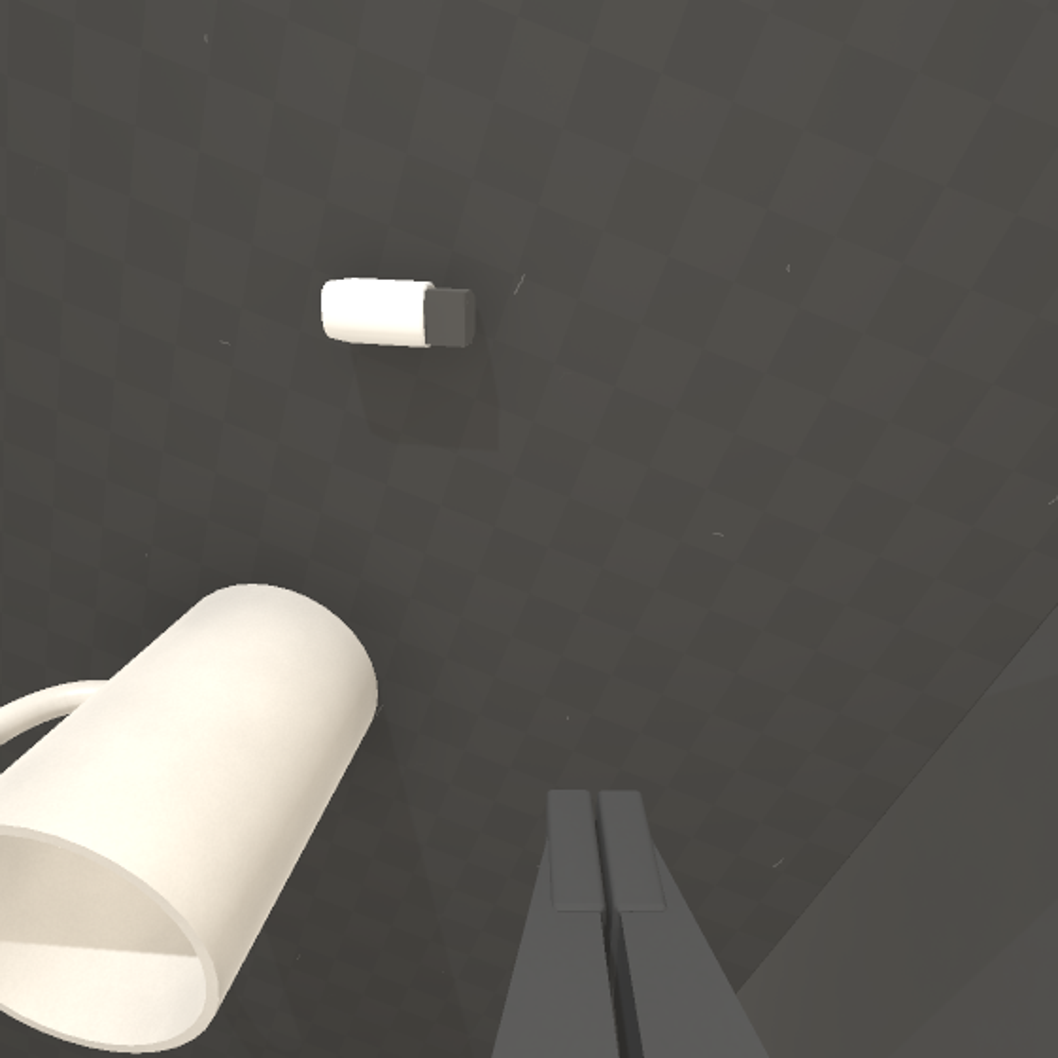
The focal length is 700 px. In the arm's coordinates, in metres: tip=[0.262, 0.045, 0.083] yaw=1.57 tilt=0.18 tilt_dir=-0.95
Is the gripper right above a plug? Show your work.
Plug: at (397, 312)
Spot straight below the gripper: (618, 501)
Error right in the image ≈ -0.059 m
Error up in the image ≈ 0.054 m
Image right, in the arm's axes = (cos(yaw), sin(yaw)) = (cos(1.57), sin(1.57)) = (0.001, 1.000)
Image up, in the arm's axes = (-sin(yaw), cos(yaw)) = (-1.000, 0.001)
Move = error right * image right + error up * image up = -0.059 * (0.001, 1.000) + 0.054 * (-1.000, 0.001) = (-0.054, -0.059) m
New position = tip + move = (0.262, 0.045) + (-0.054, -0.059) = (0.208, -0.014) m
Distance to move = sqrt((-0.054)^2 + (-0.059)^2) = 0.080 m
Lined up (within 0.02 m)? 0.080 >= 0.02, so no
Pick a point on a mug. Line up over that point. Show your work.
Mug: at (170, 815)
Spot straight below the gripper: (618, 501)
Error right in the image ≈ -0.094 m
Error up in the image ≈ -0.047 m
Image right, in the arm's axes = (cos(yaw), sin(yaw)) = (cos(1.57), sin(1.57)) = (0.001, 1.000)
Image up, in the arm's axes = (-sin(yaw), cos(yaw)) = (-1.000, 0.001)
Move = error right * image right + error up * image up = -0.094 * (0.001, 1.000) + (-0.047) * (-1.000, 0.001) = (0.047, -0.094) m
New position = tip + move = (0.262, 0.045) + (0.047, -0.094) = (0.309, -0.049) m
Distance to move = sqrt(0.047^2 + (-0.094)^2) = 0.105 m
Lined up before the move (within 0.02 m)? 0.105 >= 0.02, so no
